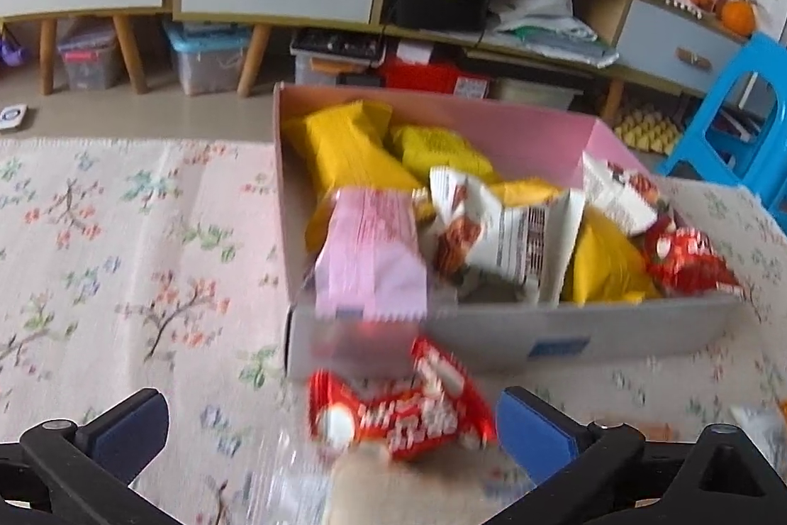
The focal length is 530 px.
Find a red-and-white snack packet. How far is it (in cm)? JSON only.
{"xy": [417, 414], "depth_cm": 18.8}
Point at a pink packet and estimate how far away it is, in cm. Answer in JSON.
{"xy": [369, 273], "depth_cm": 18.9}
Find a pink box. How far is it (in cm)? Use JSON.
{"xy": [523, 142], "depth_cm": 37.2}
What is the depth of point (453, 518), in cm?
16.5
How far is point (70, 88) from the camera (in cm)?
101.4
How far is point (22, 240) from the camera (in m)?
0.262
